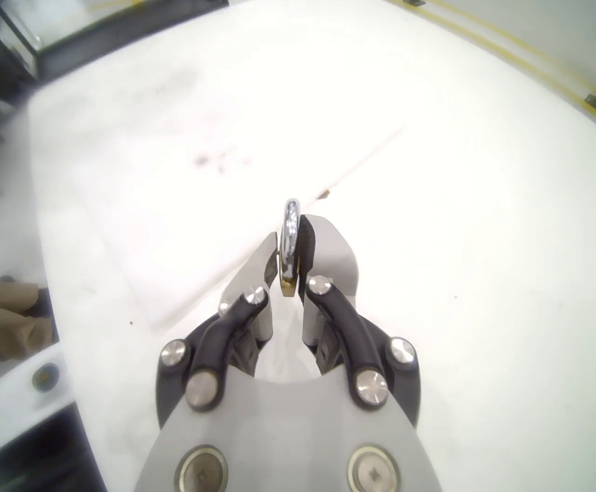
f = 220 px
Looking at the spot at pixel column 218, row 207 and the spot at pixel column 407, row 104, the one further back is the spot at pixel column 407, row 104.
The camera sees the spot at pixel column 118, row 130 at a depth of 25.6 centimeters.
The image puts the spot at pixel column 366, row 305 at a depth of 16.8 centimeters.
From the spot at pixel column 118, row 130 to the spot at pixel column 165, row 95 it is 7.6 centimeters.
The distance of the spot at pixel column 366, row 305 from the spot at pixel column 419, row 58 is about 33.4 centimeters.
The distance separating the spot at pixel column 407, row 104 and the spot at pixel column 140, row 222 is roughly 30.9 centimeters.
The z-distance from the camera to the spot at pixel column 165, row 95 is 28.2 centimeters.
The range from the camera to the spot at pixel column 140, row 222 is 20.2 centimeters.
